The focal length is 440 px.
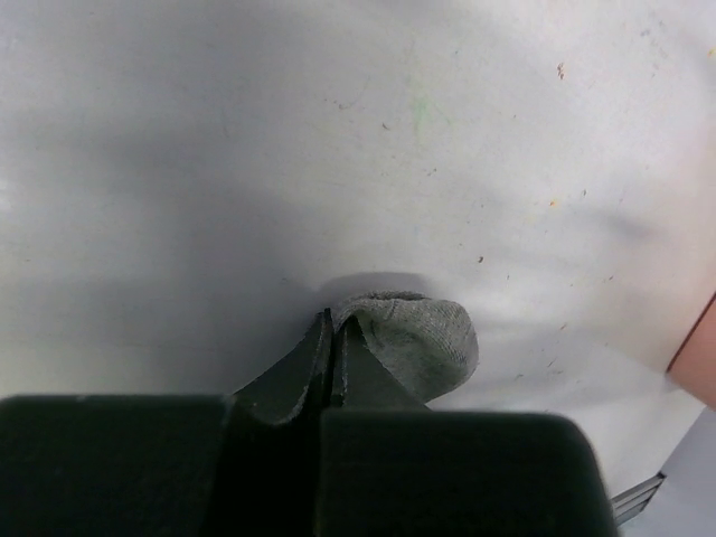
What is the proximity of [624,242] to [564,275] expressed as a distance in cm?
5.1

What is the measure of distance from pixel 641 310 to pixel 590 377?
0.197 feet

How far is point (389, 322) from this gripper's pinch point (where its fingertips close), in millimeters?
20

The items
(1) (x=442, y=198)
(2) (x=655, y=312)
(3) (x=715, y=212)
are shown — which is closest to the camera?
(1) (x=442, y=198)

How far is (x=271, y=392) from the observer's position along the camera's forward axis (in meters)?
0.081

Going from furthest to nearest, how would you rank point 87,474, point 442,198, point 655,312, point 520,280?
point 655,312 → point 520,280 → point 442,198 → point 87,474

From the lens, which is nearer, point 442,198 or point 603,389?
point 442,198

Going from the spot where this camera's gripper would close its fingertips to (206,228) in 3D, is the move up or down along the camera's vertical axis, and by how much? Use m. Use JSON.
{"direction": "up", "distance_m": 0.029}

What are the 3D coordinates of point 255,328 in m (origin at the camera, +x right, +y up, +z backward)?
(-0.032, -0.018, -0.140)

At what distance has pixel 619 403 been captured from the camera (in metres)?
0.379

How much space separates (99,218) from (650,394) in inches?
19.23

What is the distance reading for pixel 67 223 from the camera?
9.9cm

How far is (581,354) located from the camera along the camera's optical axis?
28.7cm

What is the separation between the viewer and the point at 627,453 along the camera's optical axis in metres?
0.482

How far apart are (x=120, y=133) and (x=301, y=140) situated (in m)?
0.044

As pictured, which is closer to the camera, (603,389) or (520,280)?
(520,280)

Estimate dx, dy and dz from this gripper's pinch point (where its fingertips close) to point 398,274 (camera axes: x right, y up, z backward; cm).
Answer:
(2.2, 1.6, -1.4)

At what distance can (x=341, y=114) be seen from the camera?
0.122 m

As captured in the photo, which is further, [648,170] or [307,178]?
[648,170]

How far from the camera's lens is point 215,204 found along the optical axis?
0.115 metres

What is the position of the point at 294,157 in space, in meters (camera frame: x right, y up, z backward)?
(-0.017, 0.031, -0.120)

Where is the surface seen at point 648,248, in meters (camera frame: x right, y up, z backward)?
(0.181, 0.014, -0.268)

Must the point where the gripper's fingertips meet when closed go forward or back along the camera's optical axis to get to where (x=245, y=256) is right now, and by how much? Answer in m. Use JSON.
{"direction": "back", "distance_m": 0.023}

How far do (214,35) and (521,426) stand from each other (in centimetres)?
10.1

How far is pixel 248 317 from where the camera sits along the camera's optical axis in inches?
5.39

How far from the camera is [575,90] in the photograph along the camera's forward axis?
167mm

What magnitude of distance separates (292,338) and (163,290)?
1.86 inches
